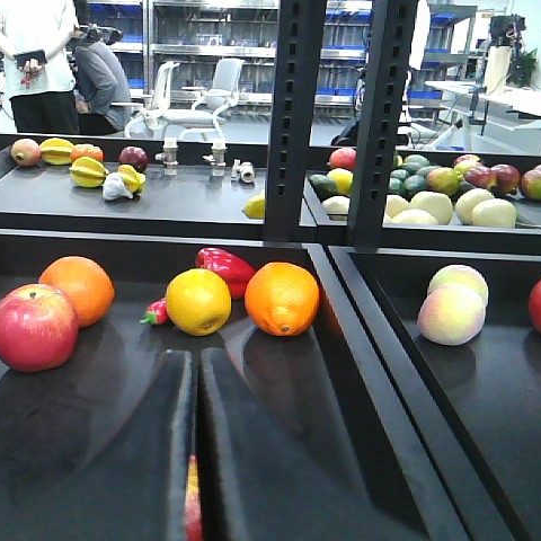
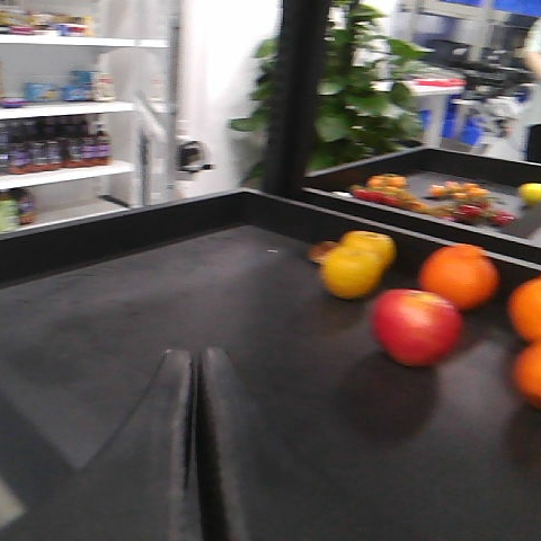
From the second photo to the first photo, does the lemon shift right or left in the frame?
Left.

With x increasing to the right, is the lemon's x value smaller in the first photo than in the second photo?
Yes.

